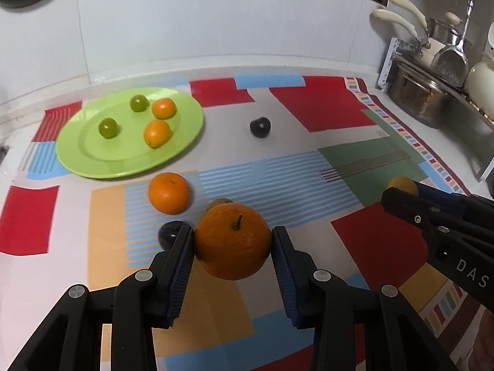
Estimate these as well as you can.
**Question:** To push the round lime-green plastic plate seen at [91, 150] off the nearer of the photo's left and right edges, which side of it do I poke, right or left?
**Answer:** right

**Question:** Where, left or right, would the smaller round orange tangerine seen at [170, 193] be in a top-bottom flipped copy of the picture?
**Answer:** left

